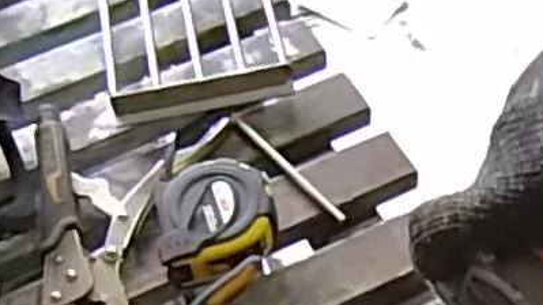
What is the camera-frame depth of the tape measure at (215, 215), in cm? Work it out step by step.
Edges: (213, 159), (212, 280)
Actual span parallel to the image plane ≈ 8.7 cm
Span in pixels = √((213 - 212)² + (280 - 159)²) = 121 px
Focal length ≈ 900 px
Distance = focal length · actual span / span in pixels = 900 · 8.7 / 121 = 64.7 cm
